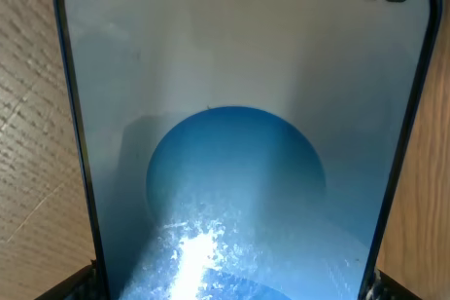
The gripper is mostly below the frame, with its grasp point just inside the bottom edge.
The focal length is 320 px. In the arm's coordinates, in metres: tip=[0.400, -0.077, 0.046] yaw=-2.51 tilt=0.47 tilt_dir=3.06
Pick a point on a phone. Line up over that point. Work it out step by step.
Phone: at (244, 97)
Going straight down, the gripper lands at: (233, 287)
Gap right in the image ≈ 0.008 m
Gap up in the image ≈ 0.054 m
Image right, in the arm's axes = (cos(yaw), sin(yaw)) = (cos(-2.51), sin(-2.51)) = (-0.807, -0.590)
Image up, in the arm's axes = (-sin(yaw), cos(yaw)) = (0.590, -0.807)
Move = gap right × image right + gap up × image up = 0.008 × (-0.807, -0.590) + 0.054 × (0.590, -0.807) = (0.025, -0.048) m
Goal = tip + move = (0.400, -0.077) + (0.025, -0.048) = (0.425, -0.125) m
Distance to move = √(0.025² + (-0.048)²) = 0.054 m
Lined up before moving (within 0.02 m)? 0.054 ≥ 0.02, so no
